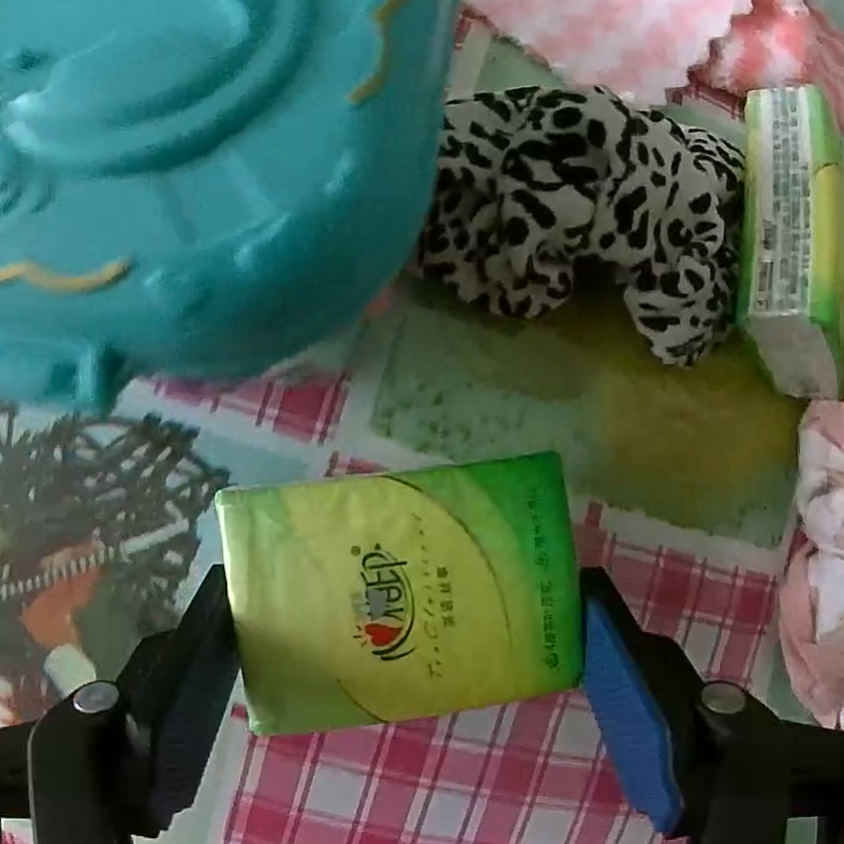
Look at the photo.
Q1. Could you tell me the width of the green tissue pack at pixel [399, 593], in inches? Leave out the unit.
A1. 2.4

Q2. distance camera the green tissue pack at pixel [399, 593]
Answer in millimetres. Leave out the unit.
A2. 101

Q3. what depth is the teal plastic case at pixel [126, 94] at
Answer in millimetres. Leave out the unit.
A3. 45

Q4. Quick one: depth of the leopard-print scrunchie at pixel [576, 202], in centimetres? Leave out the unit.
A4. 10.3

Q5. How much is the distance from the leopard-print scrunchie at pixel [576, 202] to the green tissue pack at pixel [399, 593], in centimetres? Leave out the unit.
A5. 7.5

